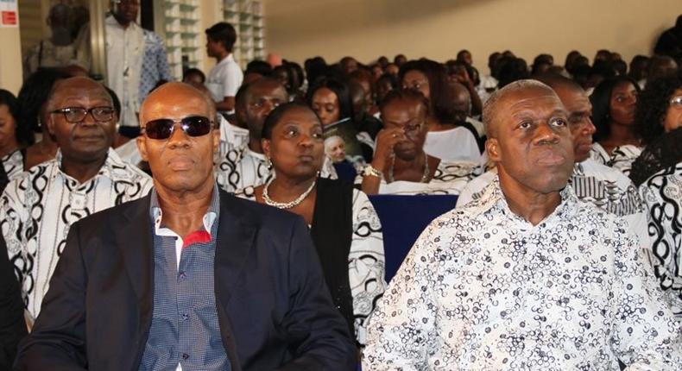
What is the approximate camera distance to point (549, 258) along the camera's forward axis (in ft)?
7.70

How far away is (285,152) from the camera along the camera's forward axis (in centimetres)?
384

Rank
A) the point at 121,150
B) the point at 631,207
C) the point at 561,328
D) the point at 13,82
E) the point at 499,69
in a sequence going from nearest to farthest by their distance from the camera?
the point at 561,328
the point at 631,207
the point at 121,150
the point at 13,82
the point at 499,69

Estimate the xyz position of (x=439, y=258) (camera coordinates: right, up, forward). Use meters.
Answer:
(0.26, -0.19, 2.44)

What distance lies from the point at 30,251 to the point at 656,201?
7.41 ft

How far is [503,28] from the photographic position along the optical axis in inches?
755

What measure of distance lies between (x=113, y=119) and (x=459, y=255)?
1.83 m

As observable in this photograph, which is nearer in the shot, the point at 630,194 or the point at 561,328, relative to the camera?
the point at 561,328

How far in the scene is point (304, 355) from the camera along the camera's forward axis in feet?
7.79

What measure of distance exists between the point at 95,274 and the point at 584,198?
1.76m

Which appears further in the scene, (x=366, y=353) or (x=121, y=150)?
(x=121, y=150)

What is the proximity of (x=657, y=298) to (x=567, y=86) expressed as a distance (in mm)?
1310

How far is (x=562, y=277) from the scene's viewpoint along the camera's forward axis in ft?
7.62

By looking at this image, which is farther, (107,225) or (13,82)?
(13,82)

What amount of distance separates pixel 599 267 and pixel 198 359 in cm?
104

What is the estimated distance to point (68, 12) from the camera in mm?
8094

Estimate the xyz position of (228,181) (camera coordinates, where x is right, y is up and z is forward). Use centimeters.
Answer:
(-58, 2, 477)

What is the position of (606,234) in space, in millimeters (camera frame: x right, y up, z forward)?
(677, -124, 2373)

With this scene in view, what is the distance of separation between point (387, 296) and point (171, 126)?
0.75 metres

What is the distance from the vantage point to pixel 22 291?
3410 mm

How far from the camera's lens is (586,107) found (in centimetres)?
347

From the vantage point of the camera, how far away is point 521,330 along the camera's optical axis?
233cm

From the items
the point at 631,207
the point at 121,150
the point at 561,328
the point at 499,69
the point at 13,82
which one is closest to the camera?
the point at 561,328
